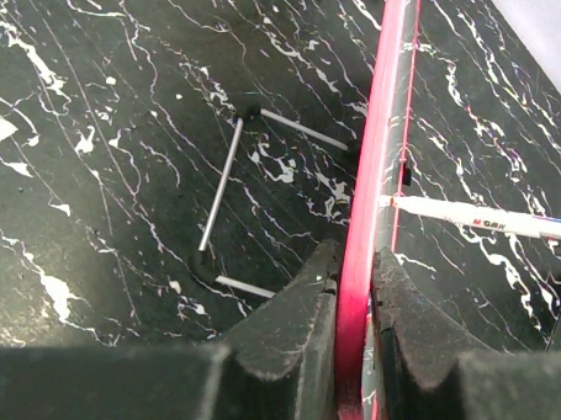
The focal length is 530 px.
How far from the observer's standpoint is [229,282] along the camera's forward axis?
38.2cm

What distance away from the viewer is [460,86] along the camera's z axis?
24.56 inches

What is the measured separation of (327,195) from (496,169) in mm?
262

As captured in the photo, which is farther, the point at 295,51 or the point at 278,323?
the point at 295,51

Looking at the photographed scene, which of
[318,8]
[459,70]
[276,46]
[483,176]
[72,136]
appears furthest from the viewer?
[459,70]

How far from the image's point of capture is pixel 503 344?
19.71 inches

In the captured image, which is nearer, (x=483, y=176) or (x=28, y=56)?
(x=28, y=56)

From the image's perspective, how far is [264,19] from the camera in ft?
1.61

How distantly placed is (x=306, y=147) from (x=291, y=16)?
0.14 metres

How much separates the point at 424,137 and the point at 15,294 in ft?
1.31

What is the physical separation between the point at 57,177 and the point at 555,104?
69.0 centimetres

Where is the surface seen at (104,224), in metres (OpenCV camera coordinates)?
(-0.108, 0.009, 0.354)

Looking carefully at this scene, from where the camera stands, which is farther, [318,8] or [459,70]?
[459,70]

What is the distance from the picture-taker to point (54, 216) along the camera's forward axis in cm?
34.1

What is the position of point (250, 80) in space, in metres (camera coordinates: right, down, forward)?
(-0.023, -0.109, 0.456)

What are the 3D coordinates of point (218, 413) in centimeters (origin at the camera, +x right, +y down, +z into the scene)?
(-0.4, 1.3, 3.6)

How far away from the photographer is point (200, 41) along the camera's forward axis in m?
0.44

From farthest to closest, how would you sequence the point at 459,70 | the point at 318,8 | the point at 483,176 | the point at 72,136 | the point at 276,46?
the point at 459,70
the point at 483,176
the point at 318,8
the point at 276,46
the point at 72,136

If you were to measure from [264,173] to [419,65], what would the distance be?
275 millimetres

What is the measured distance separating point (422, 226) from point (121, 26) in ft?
1.01

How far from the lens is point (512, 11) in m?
0.76

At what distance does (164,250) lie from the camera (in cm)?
36.7

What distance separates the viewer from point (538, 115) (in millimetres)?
704
